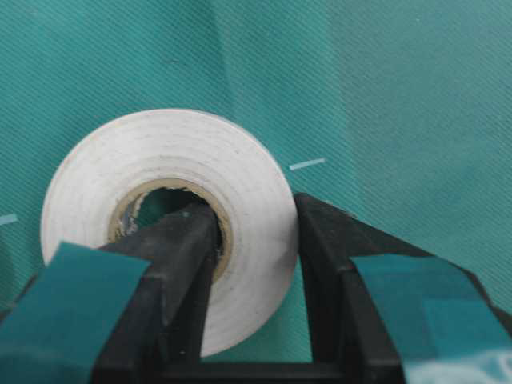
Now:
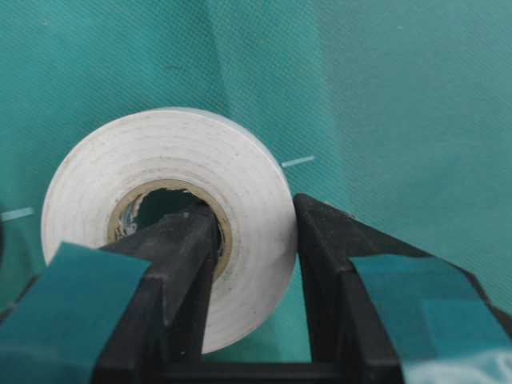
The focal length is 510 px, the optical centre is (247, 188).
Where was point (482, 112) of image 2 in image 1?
[505, 111]
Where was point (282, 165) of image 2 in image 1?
[290, 167]
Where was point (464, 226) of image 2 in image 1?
[487, 236]
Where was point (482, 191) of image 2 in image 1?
[506, 197]
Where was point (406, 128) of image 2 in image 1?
[423, 128]
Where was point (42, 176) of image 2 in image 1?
[28, 179]
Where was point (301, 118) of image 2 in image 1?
[310, 117]
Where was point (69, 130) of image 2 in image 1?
[58, 130]
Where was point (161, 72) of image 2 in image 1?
[159, 66]
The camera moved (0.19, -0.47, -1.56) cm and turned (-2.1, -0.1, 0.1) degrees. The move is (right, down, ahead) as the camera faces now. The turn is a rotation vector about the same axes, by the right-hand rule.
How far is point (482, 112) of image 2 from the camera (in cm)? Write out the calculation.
Match in image 1: (505, 111)
Lens distortion: small
Without the rotation = (505, 111) rotated by (2.1, 0.1, -0.1) degrees = (508, 91)
Disparity in x = 508 - 482 = 26 px
Pixels from centre = 508 - 247 = 261 px
Depth = (focal length · move right - pixels from centre · move ahead) / disparity = (510 · 0.19 - 261 · (-1.56)) / 26 = (96.9 - (-407.16)) / 26 = 504.06 / 26 = 19.4 cm
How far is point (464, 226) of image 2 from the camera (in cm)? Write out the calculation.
Match in image 1: (487, 236)
Lens distortion: small
Without the rotation = (487, 236) rotated by (2.1, 0.1, -0.1) degrees = (487, 217)
Disparity in x = 487 - 464 = 23 px
Pixels from centre = 487 - 247 = 240 px
Depth = (focal length · move right - pixels from centre · move ahead) / disparity = (510 · 0.19 - 240 · (-1.56)) / 23 = (96.9 - (-374.4)) / 23 = 471.3 / 23 = 20.5 cm
